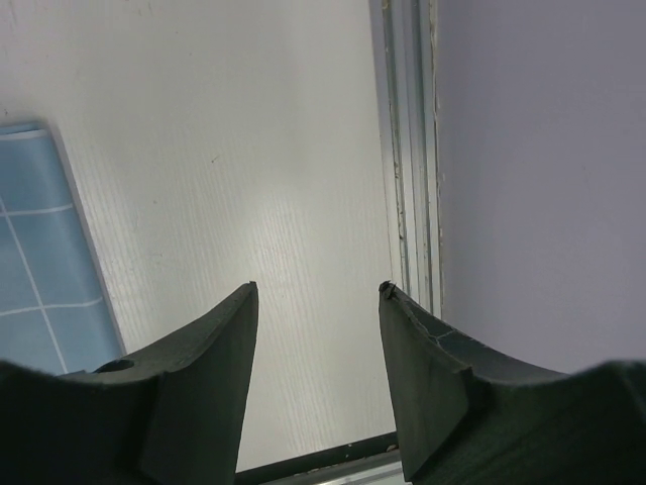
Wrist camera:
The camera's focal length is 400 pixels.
<question>How much more forward travel do the fingers need to be level with the blue grid cloth at pixel (57, 328) in centimeters?</question>
<answer>7.6 centimeters</answer>
<question>To grab the blue grid cloth at pixel (57, 328), do I steer left or right?</question>
<answer>Left</answer>
